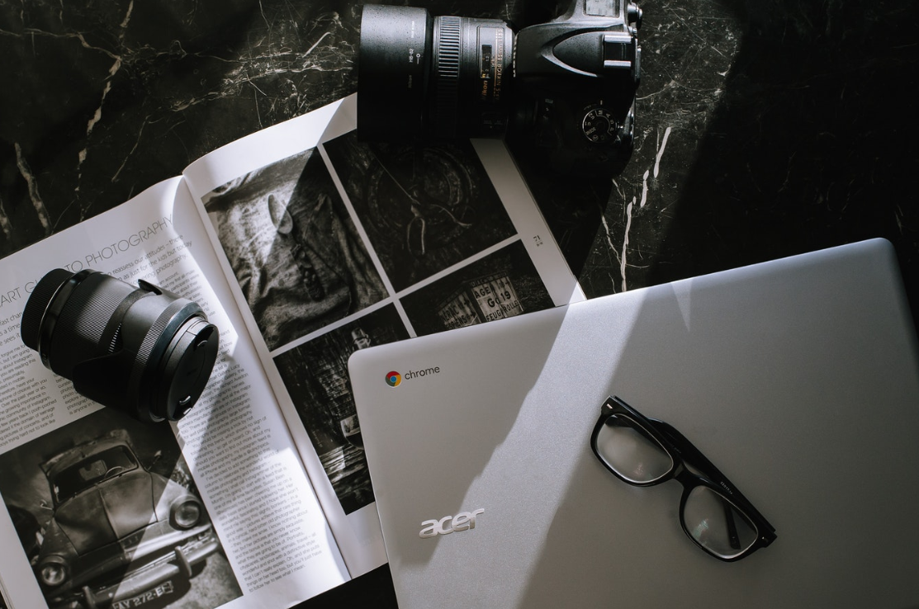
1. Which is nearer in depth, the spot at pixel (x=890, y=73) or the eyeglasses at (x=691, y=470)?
The eyeglasses at (x=691, y=470).
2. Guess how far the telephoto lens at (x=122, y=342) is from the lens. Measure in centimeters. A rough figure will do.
Around 49 cm.
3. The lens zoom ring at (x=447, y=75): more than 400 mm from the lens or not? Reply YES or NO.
YES.
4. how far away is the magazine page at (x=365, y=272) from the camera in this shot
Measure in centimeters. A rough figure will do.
Around 56 cm.
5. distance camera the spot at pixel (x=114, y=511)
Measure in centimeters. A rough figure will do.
Around 55 cm.
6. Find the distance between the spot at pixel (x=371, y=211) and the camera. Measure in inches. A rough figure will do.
Around 22 in.
